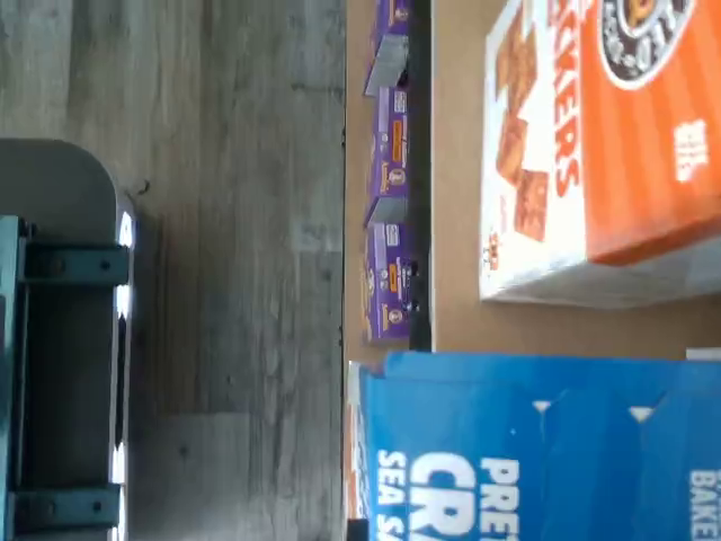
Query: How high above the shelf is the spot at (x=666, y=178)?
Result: Approx. 0.18 meters
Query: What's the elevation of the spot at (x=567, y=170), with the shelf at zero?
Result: Approx. 0.12 meters
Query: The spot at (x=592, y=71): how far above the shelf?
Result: Approx. 0.14 meters
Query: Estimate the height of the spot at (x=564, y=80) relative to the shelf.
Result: Approx. 0.12 meters
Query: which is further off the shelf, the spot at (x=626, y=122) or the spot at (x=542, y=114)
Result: The spot at (x=626, y=122)
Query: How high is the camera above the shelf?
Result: Approx. 0.34 meters
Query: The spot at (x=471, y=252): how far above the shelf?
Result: Approx. 0.00 meters
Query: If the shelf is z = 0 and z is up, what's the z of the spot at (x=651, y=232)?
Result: Approx. 0.17 meters
